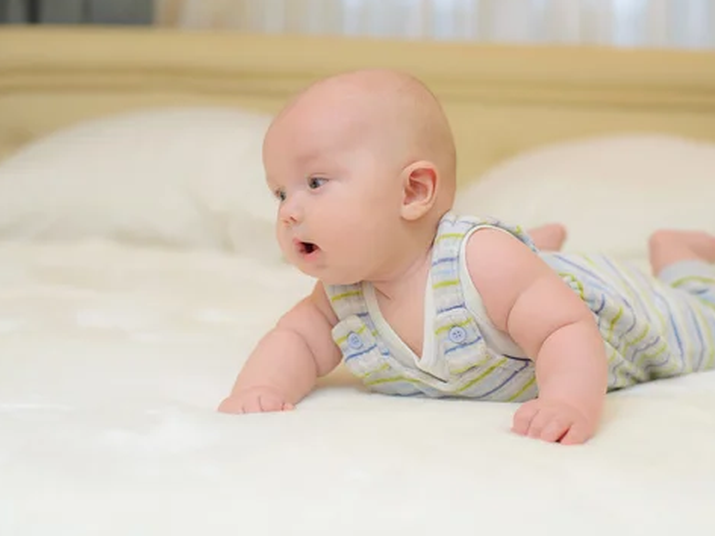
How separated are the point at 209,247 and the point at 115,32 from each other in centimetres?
82

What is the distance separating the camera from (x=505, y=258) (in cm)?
98

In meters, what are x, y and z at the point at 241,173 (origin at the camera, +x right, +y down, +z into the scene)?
(-0.23, -0.19, 2.14)

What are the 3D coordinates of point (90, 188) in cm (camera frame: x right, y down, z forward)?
(-53, -16, 218)

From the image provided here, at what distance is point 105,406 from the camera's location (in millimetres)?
957

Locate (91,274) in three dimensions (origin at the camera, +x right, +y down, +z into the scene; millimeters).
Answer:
(-427, 11, 1757)

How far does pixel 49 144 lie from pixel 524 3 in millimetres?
1198

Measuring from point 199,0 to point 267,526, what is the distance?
7.51ft

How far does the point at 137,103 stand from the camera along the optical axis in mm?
2699

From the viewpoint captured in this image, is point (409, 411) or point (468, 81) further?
point (468, 81)

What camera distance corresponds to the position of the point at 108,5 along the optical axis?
282 centimetres

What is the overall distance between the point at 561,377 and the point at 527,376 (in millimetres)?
128

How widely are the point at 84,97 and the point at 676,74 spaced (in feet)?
4.71

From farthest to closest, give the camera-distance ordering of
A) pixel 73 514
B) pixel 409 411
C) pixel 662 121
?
1. pixel 662 121
2. pixel 409 411
3. pixel 73 514

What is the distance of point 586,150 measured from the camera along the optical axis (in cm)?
220

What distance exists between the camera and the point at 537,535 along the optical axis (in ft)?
2.20

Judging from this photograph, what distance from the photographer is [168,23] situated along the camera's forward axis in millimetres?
2829

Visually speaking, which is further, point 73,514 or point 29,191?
point 29,191

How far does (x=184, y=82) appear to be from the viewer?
2.70m

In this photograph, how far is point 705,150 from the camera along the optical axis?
2.14m

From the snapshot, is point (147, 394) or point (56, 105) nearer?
point (147, 394)

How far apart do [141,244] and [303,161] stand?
1.26m

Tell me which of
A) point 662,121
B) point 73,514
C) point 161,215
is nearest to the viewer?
point 73,514
